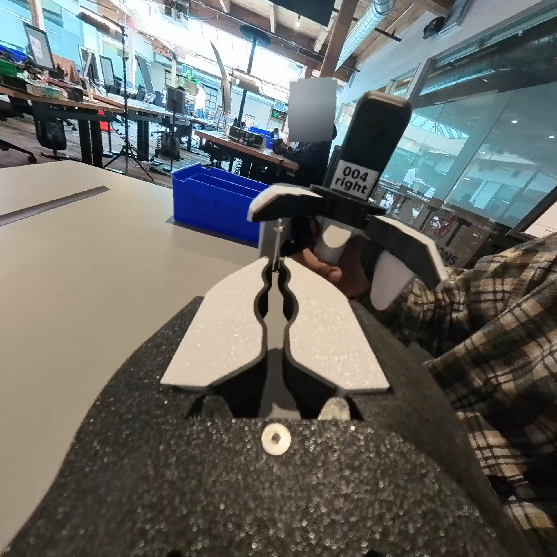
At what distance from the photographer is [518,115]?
6.163 ft

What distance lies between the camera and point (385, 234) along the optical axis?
162 mm

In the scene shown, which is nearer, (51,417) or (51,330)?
(51,417)

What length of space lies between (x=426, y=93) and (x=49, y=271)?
445.1 cm

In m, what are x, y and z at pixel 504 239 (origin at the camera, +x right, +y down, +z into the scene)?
(1.764, -0.306, 1.821)

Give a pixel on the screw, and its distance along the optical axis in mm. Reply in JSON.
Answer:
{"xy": [276, 248], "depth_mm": 135}

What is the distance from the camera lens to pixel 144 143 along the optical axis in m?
3.641

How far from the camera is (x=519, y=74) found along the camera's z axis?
1954 millimetres

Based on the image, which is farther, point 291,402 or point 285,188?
point 291,402

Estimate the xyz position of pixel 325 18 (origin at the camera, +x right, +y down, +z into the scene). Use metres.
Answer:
(0.623, -3.457, 3.106)

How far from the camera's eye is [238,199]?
0.496 m

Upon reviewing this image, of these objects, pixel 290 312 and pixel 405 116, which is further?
pixel 405 116

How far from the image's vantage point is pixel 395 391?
0.063m

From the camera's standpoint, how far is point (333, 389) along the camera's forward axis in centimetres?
6.4

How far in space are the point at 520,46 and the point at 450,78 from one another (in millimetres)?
839

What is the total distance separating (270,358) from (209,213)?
366mm

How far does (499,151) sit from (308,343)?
2877 millimetres

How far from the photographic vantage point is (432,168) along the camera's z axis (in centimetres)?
273.3
